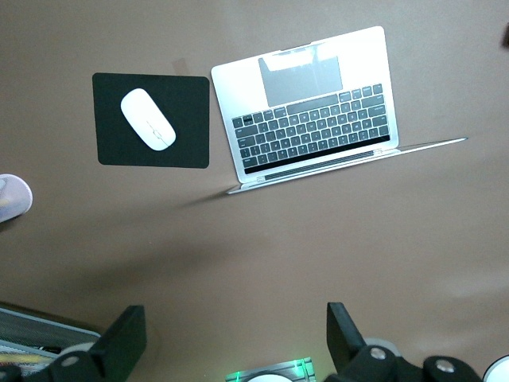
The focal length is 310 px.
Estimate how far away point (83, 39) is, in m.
0.52
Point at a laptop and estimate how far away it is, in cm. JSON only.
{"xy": [308, 109], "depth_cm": 54.7}
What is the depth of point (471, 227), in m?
0.60
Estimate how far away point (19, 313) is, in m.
0.60
